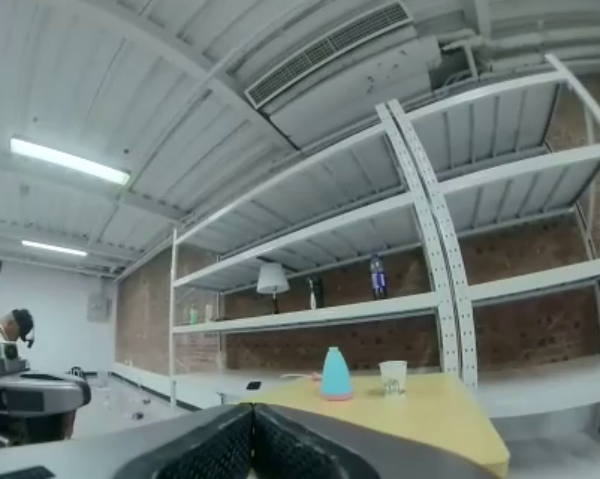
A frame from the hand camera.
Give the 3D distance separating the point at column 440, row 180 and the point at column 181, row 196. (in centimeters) 293.8 cm
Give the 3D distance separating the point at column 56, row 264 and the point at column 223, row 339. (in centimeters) 472.1 cm
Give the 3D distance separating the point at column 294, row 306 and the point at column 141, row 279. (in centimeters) 361.0 cm
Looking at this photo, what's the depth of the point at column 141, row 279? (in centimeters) 372.3 cm
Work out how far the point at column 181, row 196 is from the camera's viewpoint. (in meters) 2.915 m
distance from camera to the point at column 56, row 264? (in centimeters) 324.7 cm
